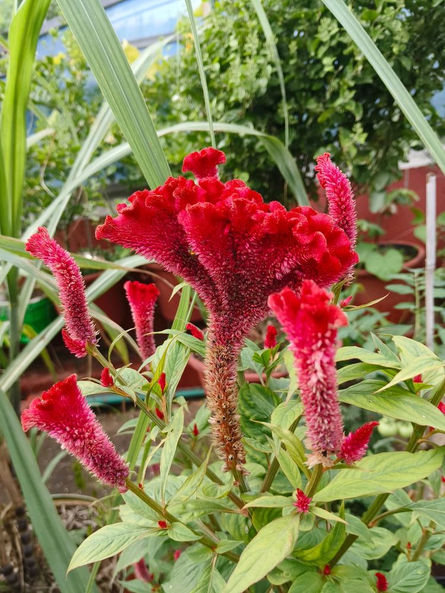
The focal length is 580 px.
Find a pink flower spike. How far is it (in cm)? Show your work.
Position in the image: (315, 362)
Edges: (304, 281), (329, 463)
Span in the image = √((329 - 304)² + (463 - 281)²) = 184 px
Physical span ≈ 8.7 cm
Distance = focal length · physical span / span in the image = 580 · 8.7 / 184 = 27.4 cm
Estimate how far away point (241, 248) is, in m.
0.333
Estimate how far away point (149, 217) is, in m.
0.342
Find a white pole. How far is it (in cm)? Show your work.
Position in the image: (429, 261)
Edges: (428, 347), (431, 173)
Span in the image = √((431 - 428)² + (347 - 173)²) = 174 px
Physical span ≈ 24.7 cm
Distance = focal length · physical span / span in the image = 580 · 24.7 / 174 = 82.3 cm
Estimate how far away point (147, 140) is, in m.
0.428
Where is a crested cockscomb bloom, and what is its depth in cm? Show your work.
Position in the image: (229, 264)
Edges: (200, 153), (241, 468)
Span in the image = √((241 - 200)² + (468 - 153)²) = 318 px
Physical span ≈ 18.9 cm
Distance = focal length · physical span / span in the image = 580 · 18.9 / 318 = 34.5 cm
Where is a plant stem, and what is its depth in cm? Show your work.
Position in the image: (175, 519)
Edges: (125, 482), (238, 560)
Span in the image = √((238 - 125)² + (560 - 482)²) = 137 px
Physical span ≈ 9.1 cm
Distance = focal length · physical span / span in the image = 580 · 9.1 / 137 = 38.5 cm
